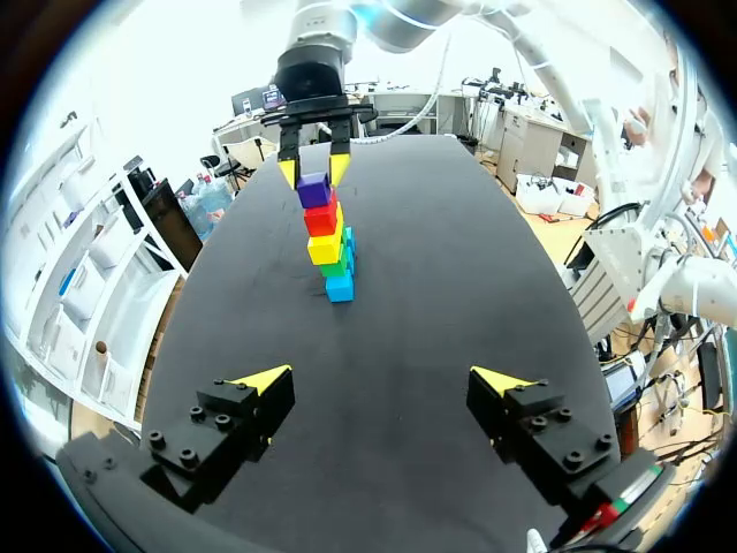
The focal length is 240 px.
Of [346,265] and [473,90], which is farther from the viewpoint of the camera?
[473,90]

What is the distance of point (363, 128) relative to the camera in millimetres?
2096

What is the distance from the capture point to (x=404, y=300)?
0.318 m

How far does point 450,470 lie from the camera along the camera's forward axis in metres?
0.179

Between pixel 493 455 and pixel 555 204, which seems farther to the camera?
pixel 555 204

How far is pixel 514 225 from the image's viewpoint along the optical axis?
408 mm

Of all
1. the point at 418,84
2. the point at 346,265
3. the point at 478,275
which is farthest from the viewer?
the point at 418,84

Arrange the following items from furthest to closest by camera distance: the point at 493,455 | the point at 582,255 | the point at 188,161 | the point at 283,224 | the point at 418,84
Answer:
the point at 418,84, the point at 188,161, the point at 582,255, the point at 283,224, the point at 493,455

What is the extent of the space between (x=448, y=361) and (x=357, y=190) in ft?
1.328

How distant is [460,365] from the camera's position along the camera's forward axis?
25.4 centimetres

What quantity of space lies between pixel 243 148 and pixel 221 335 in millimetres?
1939

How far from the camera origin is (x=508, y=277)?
33.1 cm

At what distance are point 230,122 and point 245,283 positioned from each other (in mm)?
3018

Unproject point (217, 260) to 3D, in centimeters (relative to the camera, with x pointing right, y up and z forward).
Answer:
(-32.0, 4.1, 39.9)

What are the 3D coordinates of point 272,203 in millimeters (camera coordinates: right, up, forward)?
(-254, 185, 512)

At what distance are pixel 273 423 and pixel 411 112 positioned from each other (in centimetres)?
304.9

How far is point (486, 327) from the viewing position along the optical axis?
0.922 feet

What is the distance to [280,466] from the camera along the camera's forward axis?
0.186 m

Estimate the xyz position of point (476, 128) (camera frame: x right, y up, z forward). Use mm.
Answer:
(1078, 1719, 2166)

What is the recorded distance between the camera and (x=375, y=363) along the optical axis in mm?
264

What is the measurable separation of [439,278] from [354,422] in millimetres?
221

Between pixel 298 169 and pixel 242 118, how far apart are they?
2.976 meters

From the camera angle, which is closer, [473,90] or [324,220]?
[324,220]
